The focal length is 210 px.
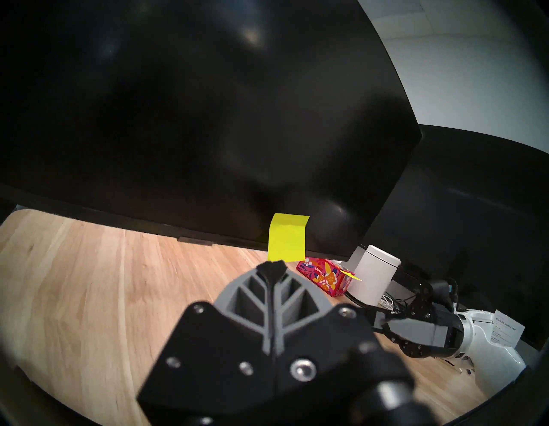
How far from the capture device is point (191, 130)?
0.180 m

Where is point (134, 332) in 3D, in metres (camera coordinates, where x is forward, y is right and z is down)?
(0.299, -0.225, 0.198)

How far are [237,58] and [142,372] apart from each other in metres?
0.398

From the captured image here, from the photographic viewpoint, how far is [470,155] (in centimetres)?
100.2

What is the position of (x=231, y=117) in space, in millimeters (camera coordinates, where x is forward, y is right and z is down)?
(195, -40, -90)

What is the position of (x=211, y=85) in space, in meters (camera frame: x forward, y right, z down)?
(0.172, -0.054, -0.110)

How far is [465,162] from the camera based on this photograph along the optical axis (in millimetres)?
1019

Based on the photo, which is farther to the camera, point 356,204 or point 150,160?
point 356,204

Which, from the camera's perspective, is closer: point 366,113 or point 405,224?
point 366,113

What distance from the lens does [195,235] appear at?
22.7 cm

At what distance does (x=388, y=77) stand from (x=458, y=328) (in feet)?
1.157

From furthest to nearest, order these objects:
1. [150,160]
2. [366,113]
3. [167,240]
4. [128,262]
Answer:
[167,240], [128,262], [366,113], [150,160]

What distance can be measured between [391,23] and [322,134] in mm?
2387

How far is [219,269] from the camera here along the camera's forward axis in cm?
65.2

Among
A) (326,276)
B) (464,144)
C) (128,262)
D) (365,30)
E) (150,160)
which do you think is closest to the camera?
(150,160)

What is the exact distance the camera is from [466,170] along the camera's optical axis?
1012mm

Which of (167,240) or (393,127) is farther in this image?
(167,240)

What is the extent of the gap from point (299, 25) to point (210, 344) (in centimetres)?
26.4

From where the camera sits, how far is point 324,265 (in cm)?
92.3

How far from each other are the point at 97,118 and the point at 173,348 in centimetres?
17.3

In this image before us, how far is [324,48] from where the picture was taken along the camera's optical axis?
21.0 cm

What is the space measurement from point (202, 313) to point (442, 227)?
4.569ft

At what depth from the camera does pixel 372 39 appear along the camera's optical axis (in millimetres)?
235
